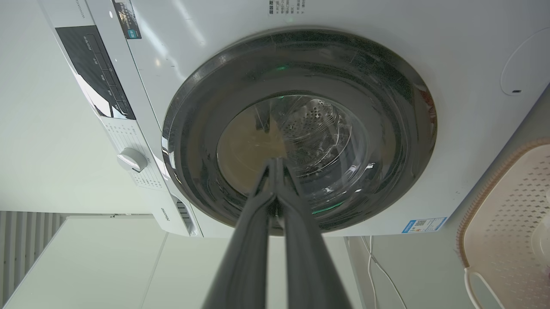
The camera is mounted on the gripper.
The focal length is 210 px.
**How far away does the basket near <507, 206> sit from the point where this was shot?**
The basket near <507, 206> sits about 36.8 cm away.

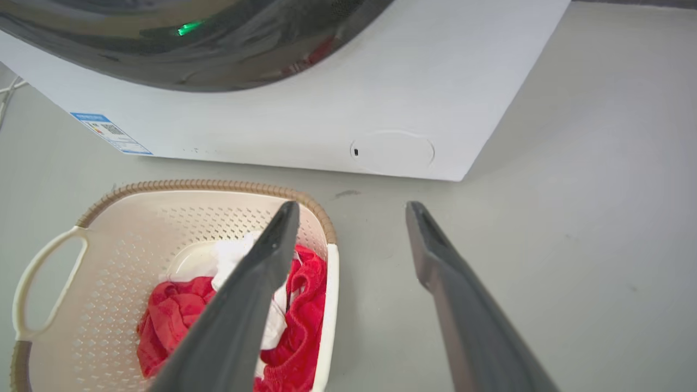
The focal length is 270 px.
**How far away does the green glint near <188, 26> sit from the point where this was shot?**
The green glint near <188, 26> sits about 21.1 cm away.

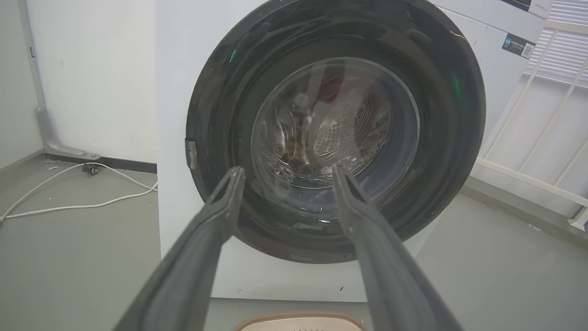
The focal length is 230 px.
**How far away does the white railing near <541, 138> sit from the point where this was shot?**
The white railing near <541, 138> sits about 122.8 cm away.

